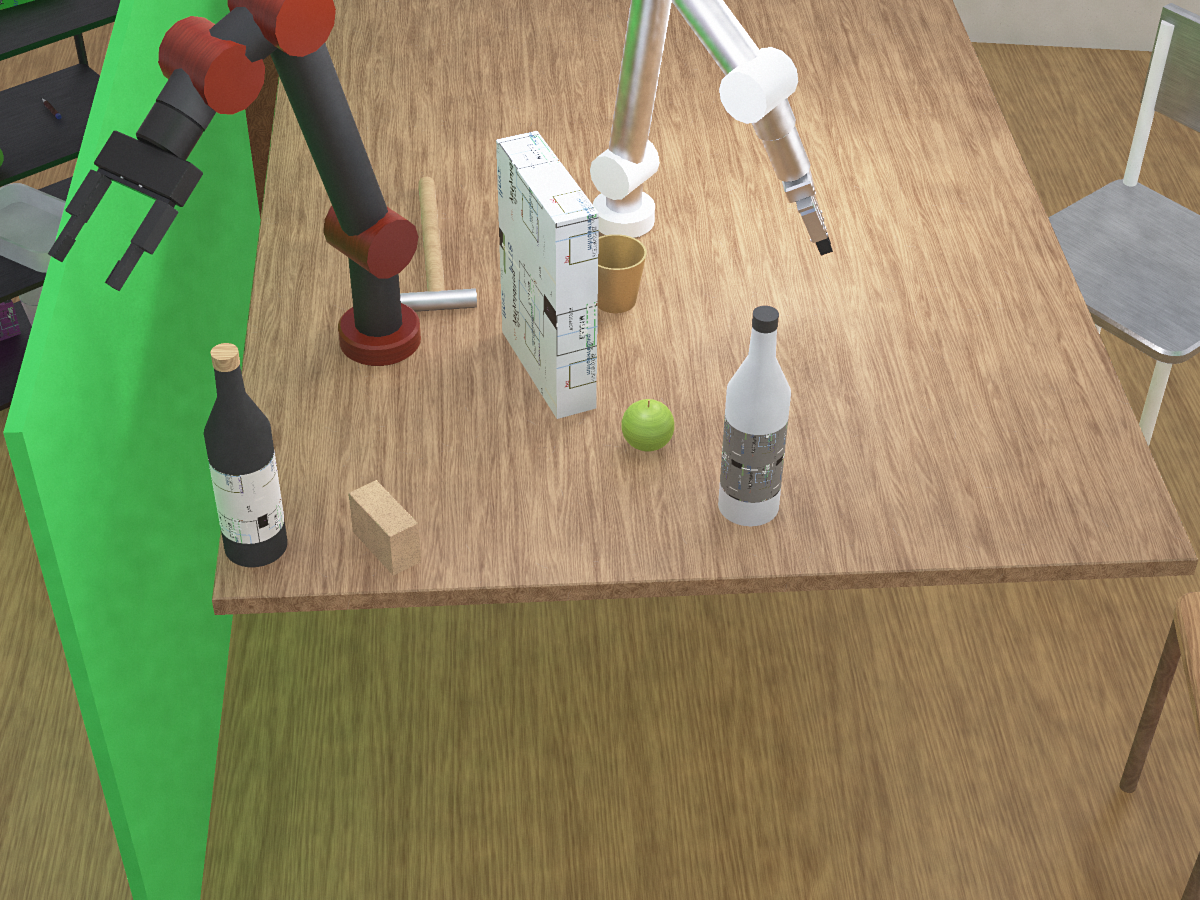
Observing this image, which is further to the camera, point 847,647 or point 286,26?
point 847,647

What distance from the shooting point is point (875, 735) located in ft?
10.451

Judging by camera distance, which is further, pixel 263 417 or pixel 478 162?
pixel 478 162

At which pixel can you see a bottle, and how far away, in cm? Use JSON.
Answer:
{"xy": [755, 429], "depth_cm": 212.6}

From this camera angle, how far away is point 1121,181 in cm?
367.6

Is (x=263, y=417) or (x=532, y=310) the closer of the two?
(x=263, y=417)

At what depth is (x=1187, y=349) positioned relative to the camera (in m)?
3.271

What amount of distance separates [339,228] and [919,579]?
2.839 ft

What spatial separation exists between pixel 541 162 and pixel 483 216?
46.8 cm

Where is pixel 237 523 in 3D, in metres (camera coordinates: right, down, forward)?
(-0.425, 0.086, 2.122)

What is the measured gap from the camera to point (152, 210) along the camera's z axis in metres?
2.043

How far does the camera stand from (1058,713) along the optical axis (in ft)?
10.588

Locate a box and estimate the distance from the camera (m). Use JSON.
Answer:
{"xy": [548, 272], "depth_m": 2.246}

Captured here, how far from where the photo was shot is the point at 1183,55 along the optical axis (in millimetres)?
3439

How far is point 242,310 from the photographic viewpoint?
3662 millimetres

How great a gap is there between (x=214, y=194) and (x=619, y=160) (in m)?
1.049

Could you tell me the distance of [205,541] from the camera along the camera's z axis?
10.169ft

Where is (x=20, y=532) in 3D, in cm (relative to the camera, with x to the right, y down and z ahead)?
(-113.4, 16.1, 354.0)

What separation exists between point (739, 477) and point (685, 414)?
0.227 meters
